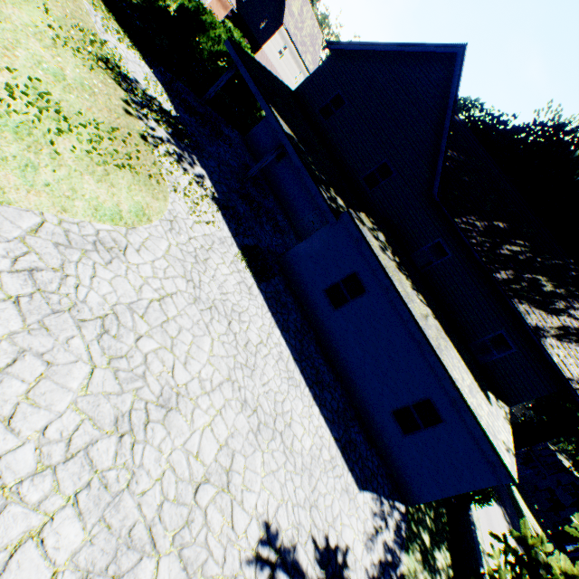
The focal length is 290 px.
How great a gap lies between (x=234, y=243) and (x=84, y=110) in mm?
4903

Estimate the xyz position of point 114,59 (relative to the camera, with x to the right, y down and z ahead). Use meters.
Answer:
(-5.65, -7.42, 9.34)

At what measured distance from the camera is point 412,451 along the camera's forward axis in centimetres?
1000

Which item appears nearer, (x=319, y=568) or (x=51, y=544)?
(x=51, y=544)

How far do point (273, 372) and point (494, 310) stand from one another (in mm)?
11322

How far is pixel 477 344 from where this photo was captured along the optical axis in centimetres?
2194

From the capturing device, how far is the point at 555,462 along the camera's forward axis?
51344 millimetres

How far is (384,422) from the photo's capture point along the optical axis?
1041cm

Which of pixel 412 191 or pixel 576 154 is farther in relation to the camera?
pixel 576 154

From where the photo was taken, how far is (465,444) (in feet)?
30.7

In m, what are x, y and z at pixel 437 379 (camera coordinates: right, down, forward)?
(4.95, 3.01, 9.69)

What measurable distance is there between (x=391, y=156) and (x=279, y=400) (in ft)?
44.9

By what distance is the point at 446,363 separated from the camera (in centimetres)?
971

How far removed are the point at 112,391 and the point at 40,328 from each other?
122cm

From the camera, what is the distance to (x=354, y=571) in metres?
6.14

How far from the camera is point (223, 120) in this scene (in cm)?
1667

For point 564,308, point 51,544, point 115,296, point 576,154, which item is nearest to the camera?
point 51,544

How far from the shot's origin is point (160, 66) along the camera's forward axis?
12.7 metres

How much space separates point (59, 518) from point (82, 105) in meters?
8.16

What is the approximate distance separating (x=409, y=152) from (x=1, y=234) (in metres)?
16.0

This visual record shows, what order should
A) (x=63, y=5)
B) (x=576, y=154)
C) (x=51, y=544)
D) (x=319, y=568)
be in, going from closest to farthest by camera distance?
(x=51, y=544), (x=319, y=568), (x=63, y=5), (x=576, y=154)

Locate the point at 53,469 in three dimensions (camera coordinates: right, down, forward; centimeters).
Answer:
(-257, 197, 315)

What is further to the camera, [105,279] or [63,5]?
[63,5]
